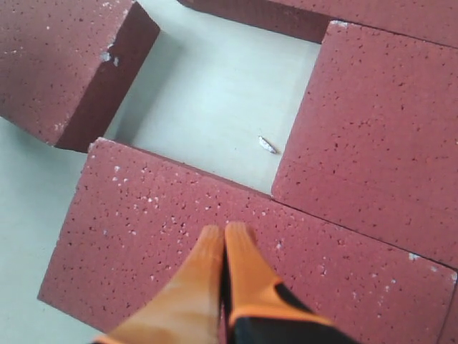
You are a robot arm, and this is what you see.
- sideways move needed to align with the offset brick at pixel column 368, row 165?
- 8 centimetres right.
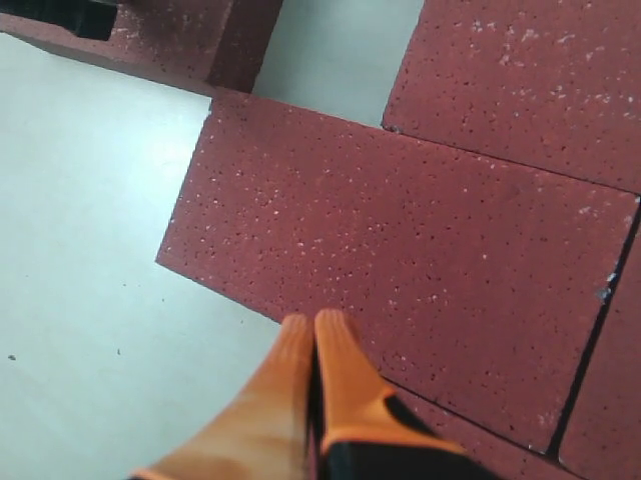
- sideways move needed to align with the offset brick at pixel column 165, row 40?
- 10 centimetres left.
